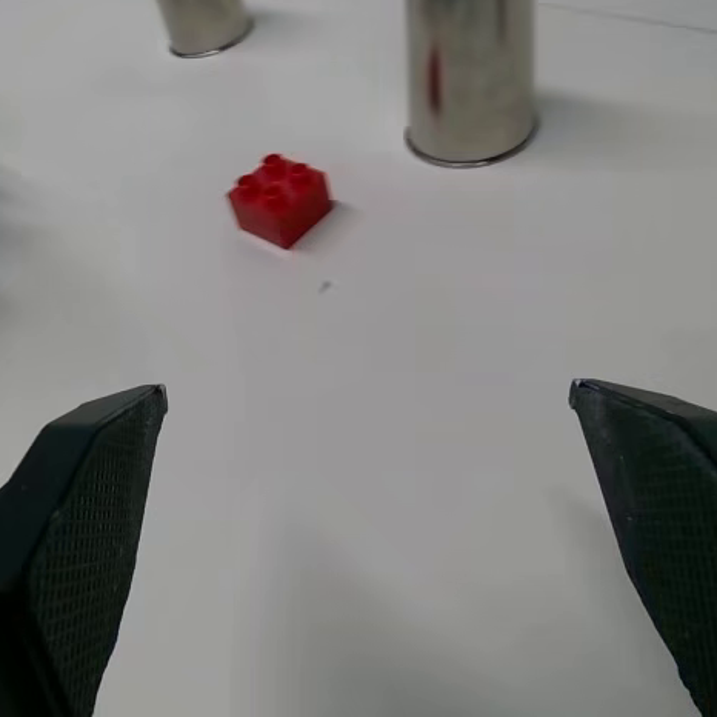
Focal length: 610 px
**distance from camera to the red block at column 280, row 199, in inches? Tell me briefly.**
The red block at column 280, row 199 sits 9.5 in from the camera.

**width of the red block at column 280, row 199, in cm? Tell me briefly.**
Width-wise, the red block at column 280, row 199 comes in at 3.9 cm.

